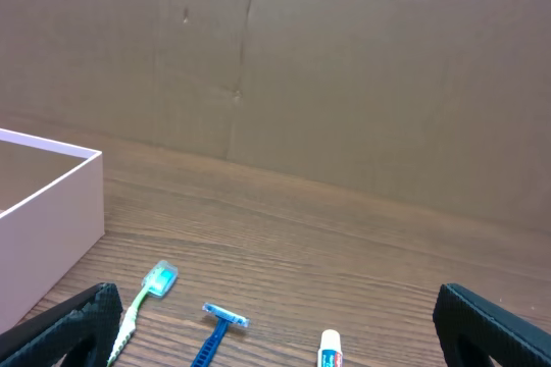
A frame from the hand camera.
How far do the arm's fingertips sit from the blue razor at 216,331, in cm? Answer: 22.2 cm
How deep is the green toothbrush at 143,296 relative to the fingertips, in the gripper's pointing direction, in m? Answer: 0.161 m
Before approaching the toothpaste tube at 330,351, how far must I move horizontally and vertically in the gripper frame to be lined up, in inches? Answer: 1.9 in right, 6.8 in down
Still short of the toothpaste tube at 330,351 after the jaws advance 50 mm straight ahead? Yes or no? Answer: Yes
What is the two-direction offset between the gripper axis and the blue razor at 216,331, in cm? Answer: 5.0 cm left, 16.9 cm down
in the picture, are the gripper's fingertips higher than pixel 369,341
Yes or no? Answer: Yes
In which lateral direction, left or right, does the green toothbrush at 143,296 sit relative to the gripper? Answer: Left
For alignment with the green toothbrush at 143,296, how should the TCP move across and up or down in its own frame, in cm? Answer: 12.1 cm left, 15.2 cm down
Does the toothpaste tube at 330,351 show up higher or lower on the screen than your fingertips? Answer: Lower
